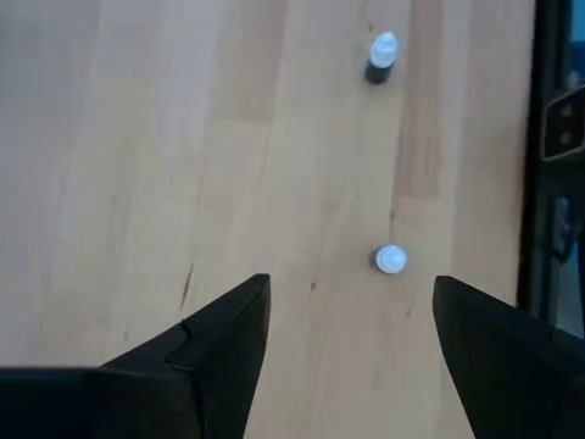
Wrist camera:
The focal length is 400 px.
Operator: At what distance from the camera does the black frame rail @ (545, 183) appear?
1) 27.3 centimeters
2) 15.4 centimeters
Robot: 1
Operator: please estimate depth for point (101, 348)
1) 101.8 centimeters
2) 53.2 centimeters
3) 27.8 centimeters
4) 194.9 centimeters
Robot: 3
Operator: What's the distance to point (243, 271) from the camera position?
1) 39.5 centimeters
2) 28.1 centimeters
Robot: 2
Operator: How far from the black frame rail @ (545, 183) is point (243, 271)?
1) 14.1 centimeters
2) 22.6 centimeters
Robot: 2
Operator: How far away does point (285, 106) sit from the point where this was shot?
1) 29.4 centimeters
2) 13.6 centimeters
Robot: 1
